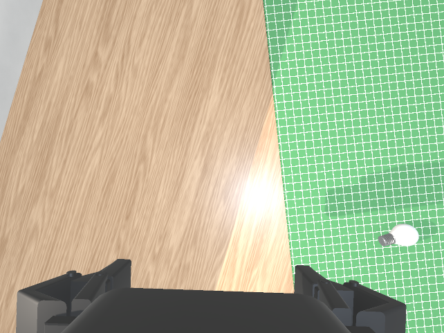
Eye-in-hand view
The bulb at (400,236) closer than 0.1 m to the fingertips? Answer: No
